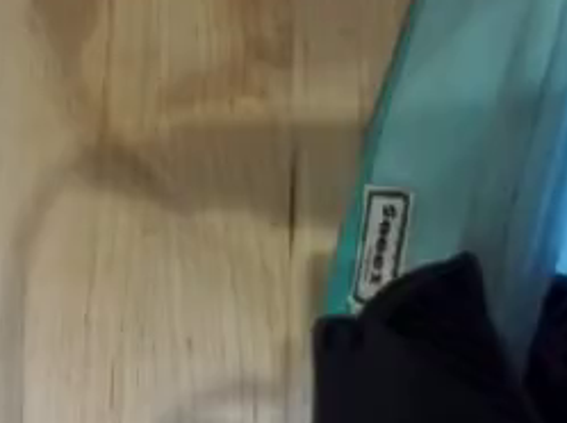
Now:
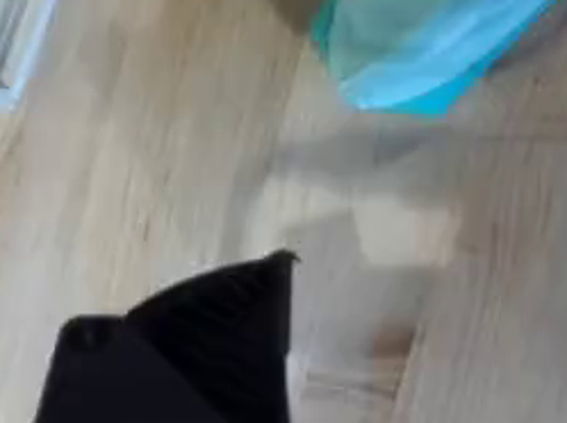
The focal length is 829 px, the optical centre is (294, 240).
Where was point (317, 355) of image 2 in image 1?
out of view
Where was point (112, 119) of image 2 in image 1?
out of view
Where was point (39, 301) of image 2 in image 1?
out of view
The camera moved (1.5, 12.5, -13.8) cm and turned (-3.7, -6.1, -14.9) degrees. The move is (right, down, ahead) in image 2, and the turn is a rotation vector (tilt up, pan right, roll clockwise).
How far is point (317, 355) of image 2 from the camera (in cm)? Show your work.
Same point in image 1: out of view, so can't triangulate
Estimated depth ≈ 41.7 cm
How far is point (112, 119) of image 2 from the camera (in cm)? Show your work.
Same point in image 1: out of view, so can't triangulate
Estimated depth ≈ 43.7 cm
